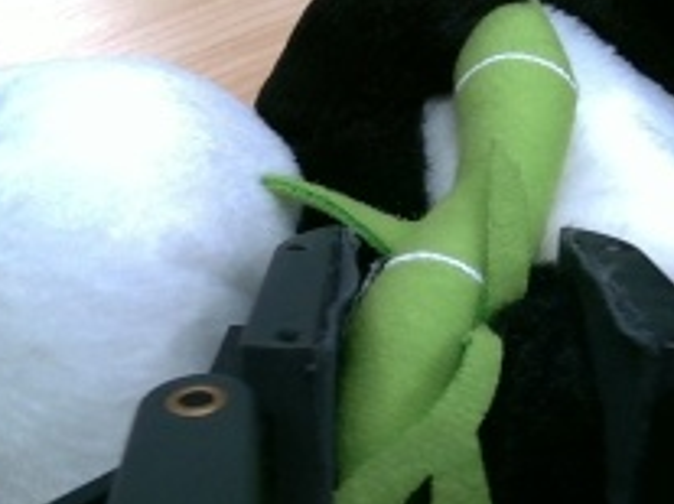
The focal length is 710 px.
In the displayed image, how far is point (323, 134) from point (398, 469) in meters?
0.09

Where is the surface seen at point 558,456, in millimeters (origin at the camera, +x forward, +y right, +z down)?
(91, 29, 27)

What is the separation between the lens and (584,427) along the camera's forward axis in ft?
0.30

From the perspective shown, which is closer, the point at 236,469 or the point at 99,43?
the point at 236,469

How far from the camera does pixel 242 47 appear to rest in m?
0.27

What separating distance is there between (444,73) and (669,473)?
8.4 centimetres

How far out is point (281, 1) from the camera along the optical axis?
11.28 inches

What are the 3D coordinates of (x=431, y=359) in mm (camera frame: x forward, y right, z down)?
(94, 13, 14)

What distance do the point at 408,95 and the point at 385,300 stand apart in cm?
6.3

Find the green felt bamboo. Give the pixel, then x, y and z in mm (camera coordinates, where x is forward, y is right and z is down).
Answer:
(454, 330), at (96, 16, 11)

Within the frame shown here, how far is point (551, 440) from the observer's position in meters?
0.09

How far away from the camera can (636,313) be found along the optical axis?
3.22 inches

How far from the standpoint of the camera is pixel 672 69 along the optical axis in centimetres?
14.4

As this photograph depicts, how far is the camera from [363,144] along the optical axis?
150 mm

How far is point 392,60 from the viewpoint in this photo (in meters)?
0.14
